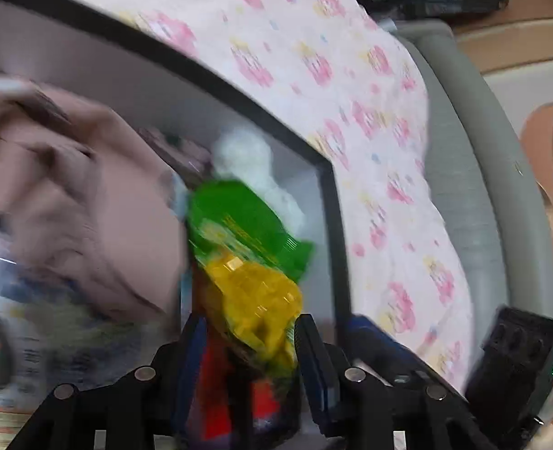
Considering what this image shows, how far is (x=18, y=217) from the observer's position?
0.071 m

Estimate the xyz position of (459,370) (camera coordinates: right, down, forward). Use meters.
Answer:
(0.357, 0.259, 0.392)

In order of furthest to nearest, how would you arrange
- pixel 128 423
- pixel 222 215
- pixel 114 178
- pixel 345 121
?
pixel 345 121
pixel 222 215
pixel 114 178
pixel 128 423

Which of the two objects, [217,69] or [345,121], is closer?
[217,69]

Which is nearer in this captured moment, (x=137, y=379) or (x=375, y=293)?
(x=137, y=379)

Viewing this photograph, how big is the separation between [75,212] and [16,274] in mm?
44

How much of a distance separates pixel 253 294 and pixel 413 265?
0.402 m

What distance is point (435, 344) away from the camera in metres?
0.383

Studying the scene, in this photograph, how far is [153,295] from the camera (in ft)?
0.401

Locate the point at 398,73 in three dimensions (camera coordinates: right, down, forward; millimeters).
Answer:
(330, -405, 614)

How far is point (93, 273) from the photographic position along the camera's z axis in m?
0.105

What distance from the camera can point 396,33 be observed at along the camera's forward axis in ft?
2.983

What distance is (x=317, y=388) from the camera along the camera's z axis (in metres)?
0.073

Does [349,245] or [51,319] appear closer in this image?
[51,319]

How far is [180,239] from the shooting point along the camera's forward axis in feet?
0.491

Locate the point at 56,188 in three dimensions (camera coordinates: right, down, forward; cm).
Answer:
(-8.1, -1.6, 8.0)

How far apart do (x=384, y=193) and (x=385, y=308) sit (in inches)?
8.68

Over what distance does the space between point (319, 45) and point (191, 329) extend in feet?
1.911

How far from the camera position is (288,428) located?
0.593ft

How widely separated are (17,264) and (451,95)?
115.9 centimetres

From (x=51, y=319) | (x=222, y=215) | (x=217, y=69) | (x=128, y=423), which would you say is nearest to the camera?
(x=128, y=423)

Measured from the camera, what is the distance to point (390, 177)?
53.9cm

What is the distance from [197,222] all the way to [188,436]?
131 millimetres
